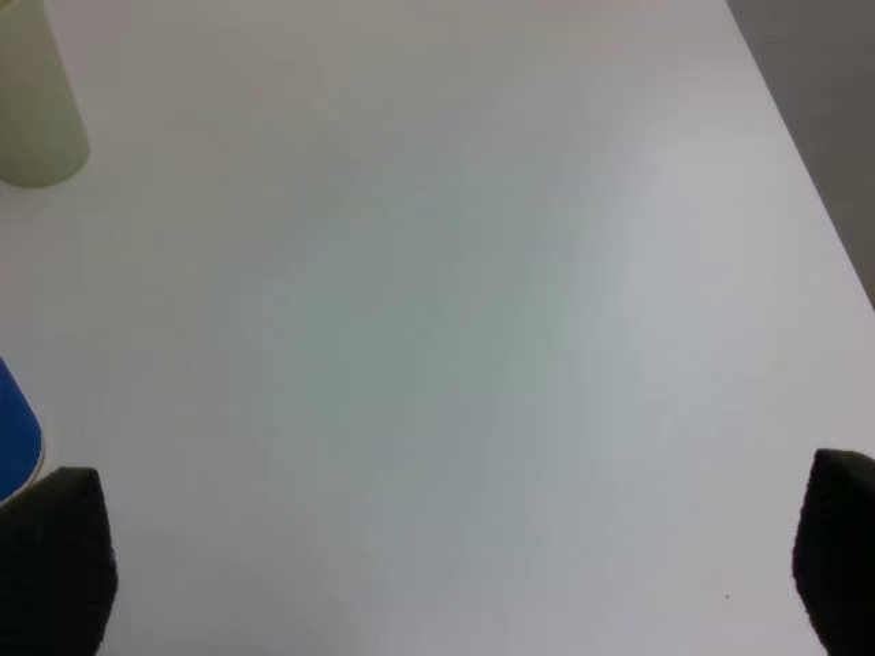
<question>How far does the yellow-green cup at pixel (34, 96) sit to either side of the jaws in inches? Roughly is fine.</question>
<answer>Estimate: 8 in to the left.</answer>
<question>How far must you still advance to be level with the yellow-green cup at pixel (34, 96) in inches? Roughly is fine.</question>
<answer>I'd say 12 in.</answer>
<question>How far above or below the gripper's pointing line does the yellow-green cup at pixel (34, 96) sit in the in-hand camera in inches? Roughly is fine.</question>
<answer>The yellow-green cup at pixel (34, 96) is 1 in up.</answer>
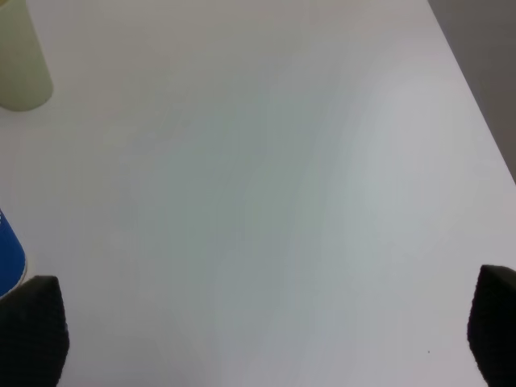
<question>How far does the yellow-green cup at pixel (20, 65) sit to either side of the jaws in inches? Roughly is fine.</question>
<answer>Estimate: 8 in to the left.</answer>
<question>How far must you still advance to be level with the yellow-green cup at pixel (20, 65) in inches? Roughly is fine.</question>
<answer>I'd say 12 in.</answer>
